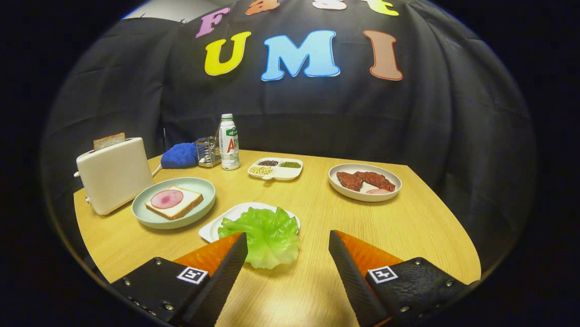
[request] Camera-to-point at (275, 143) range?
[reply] 75.2 cm
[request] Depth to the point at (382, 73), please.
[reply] 47.0 cm
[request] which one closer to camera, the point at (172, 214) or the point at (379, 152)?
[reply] the point at (172, 214)
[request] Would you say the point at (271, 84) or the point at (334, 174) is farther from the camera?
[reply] the point at (271, 84)
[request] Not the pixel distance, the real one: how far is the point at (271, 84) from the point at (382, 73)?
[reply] 46.4 cm
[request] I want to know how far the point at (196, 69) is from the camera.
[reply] 76.2 cm
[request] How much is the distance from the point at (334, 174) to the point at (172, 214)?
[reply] 34.9 cm
